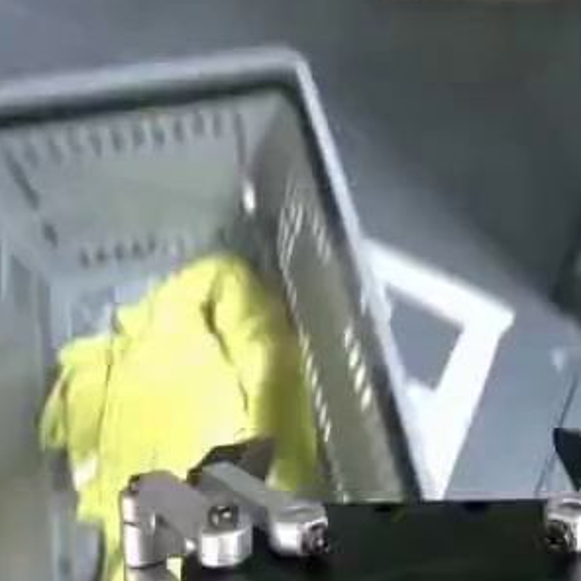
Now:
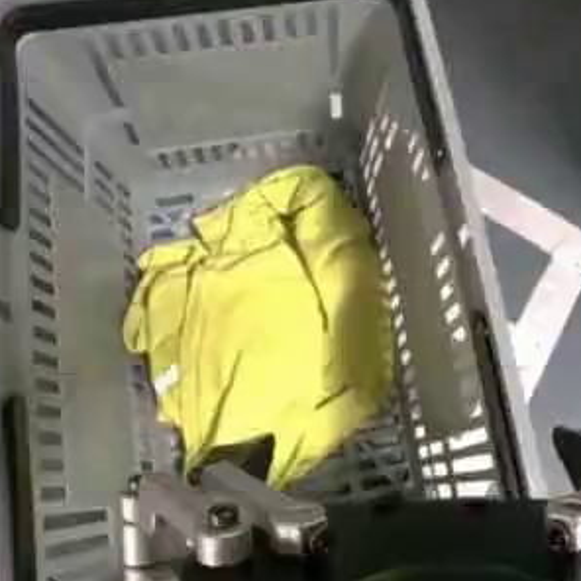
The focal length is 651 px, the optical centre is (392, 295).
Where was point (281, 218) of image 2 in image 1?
[201, 305]
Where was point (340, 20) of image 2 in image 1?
[246, 124]
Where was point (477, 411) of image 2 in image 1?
[386, 469]
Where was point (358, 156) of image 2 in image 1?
[273, 244]
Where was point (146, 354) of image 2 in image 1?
[64, 448]
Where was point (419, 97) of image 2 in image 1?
[316, 181]
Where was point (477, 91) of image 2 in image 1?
[384, 181]
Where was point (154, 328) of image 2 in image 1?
[72, 420]
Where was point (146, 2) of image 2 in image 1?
[60, 111]
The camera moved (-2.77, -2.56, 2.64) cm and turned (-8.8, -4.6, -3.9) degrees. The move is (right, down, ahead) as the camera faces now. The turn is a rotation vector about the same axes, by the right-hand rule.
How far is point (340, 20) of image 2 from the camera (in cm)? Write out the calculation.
Match in image 1: (246, 124)
Lens distortion: small
With the camera's turn undone = (246, 124) rotated by (8.8, 4.6, 3.9) degrees = (309, 7)
Disparity in x = 309 - 340 = -31 px
Pixels from centre = 309 - 392 = -83 px
Depth = (focal length · move right - pixels from centre · move ahead) / disparity = (651 · (-2.77) - (-83) · 2.64) / (-31) = (-1803.27 - (-219.12)) / (-31) = -1584.15 / (-31) = 51.1 cm
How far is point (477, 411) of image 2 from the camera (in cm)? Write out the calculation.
Match in image 1: (386, 469)
Lens distortion: small
With the camera's turn undone = (386, 469) rotated by (8.8, 4.6, 3.9) degrees = (430, 367)
Disparity in x = 430 - 477 = -47 px
Pixels from centre = 430 - 392 = 38 px
Depth = (focal length · move right - pixels from centre · move ahead) / disparity = (651 · (-2.77) - 38 · 2.64) / (-47) = (-1803.27 - 100.32) / (-47) = -1903.59 / (-47) = 40.5 cm
